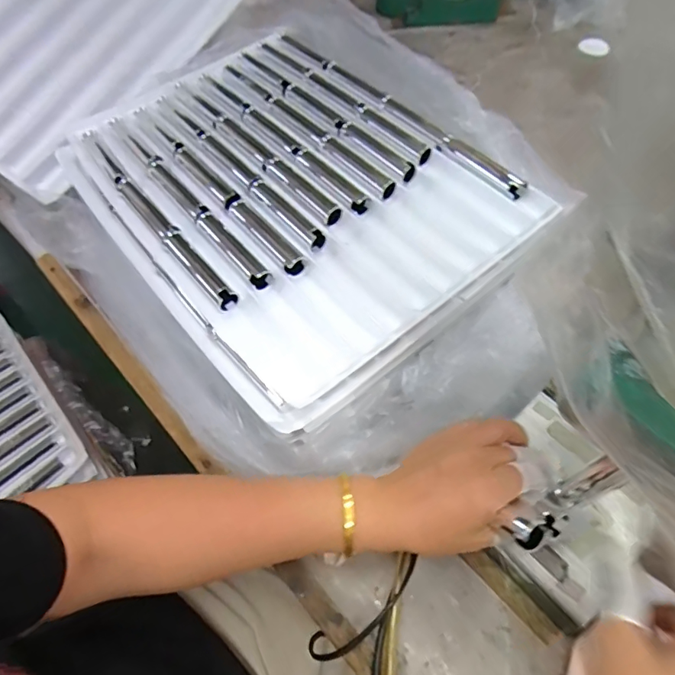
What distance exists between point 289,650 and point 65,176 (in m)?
0.579

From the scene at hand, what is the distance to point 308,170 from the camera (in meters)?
0.464

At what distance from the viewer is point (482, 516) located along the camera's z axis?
1.001ft

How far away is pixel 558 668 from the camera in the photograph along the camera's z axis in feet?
1.127

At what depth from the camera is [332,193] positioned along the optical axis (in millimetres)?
442

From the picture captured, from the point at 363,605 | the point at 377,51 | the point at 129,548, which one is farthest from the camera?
the point at 377,51

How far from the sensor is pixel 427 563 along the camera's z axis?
37.7cm

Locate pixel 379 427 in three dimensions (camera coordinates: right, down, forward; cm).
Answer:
(3.4, 7.4, 38.7)

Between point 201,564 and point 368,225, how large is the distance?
11.95 inches

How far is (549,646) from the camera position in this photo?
1.151 feet

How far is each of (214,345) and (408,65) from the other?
14.99 inches

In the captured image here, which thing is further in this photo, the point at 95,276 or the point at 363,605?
the point at 95,276

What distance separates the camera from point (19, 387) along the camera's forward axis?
2.017 feet

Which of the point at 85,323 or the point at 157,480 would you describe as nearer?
the point at 157,480

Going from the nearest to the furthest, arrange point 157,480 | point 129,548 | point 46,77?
1. point 129,548
2. point 157,480
3. point 46,77

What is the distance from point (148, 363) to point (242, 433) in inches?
5.02

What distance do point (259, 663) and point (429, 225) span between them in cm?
43.2

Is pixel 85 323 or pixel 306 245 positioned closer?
pixel 306 245

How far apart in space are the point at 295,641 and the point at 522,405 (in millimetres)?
318

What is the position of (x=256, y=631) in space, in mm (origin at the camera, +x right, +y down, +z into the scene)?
(-75, 272, 439)

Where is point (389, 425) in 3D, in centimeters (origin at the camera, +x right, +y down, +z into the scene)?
(4.2, 7.2, 38.6)

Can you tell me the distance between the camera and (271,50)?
619mm

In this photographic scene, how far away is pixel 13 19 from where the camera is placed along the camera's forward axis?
0.579 meters
